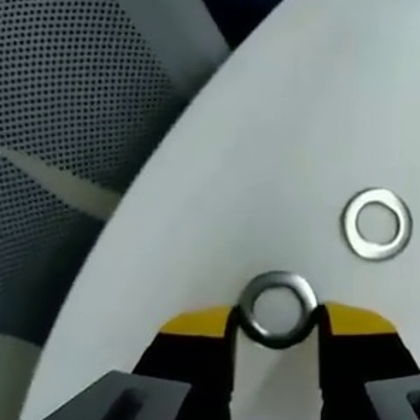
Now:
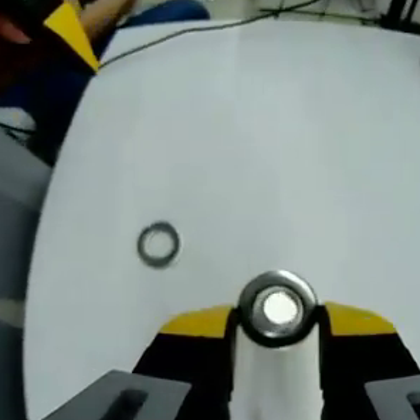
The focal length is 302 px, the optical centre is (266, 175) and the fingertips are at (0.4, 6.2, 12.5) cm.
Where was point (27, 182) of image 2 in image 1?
[195, 52]
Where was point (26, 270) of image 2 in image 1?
[143, 158]
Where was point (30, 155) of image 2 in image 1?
[210, 20]
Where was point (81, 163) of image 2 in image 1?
[270, 60]
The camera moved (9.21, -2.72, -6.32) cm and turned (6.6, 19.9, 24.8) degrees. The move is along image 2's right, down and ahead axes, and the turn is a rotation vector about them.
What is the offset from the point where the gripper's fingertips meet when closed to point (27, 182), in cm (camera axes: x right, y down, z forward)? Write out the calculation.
In image 1: (195, 52)
Lens distortion: too large to triangulate
Depth by eye: about 22.0 cm
Right of the camera: about -22.6 cm
Down from the camera: about 0.6 cm
Offset = (right, down, depth) - fingertips = (-22.6, 0.6, 22.0) - (0.4, 6.2, 12.5) = (-23.0, -5.6, 9.5) cm
If I closed now, would that point be between the fingertips? no
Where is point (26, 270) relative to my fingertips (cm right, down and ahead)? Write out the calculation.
In image 1: (143, 158)
Lens distortion: too large to triangulate
Depth by eye: about 22.4 cm
Right of the camera: about -24.5 cm
Down from the camera: about 9.7 cm
Offset = (right, down, depth) - fingertips = (-24.5, 9.7, 22.4) - (0.4, 6.2, 12.5) = (-24.9, 3.5, 9.9) cm
If I closed now, would that point be between the fingertips? no
